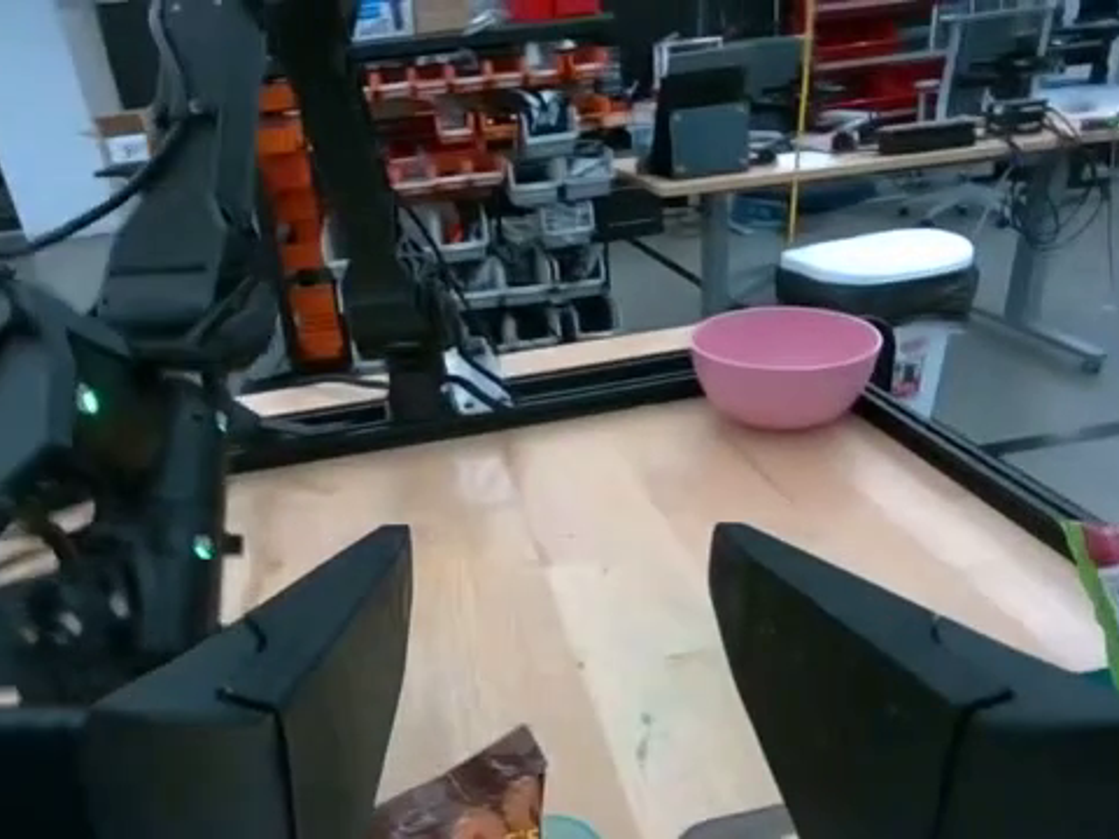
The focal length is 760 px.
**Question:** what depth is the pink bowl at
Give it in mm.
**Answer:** 569

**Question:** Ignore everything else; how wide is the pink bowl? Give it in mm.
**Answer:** 132

